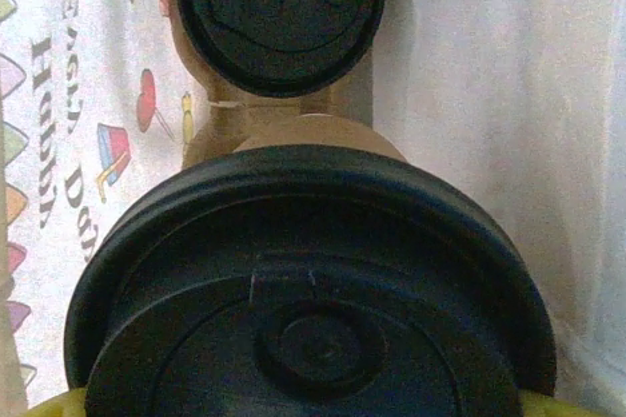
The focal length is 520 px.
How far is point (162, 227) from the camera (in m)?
0.082
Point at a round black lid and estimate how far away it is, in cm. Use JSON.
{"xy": [306, 334], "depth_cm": 7.6}
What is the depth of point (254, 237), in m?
0.077
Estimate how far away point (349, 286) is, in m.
0.070
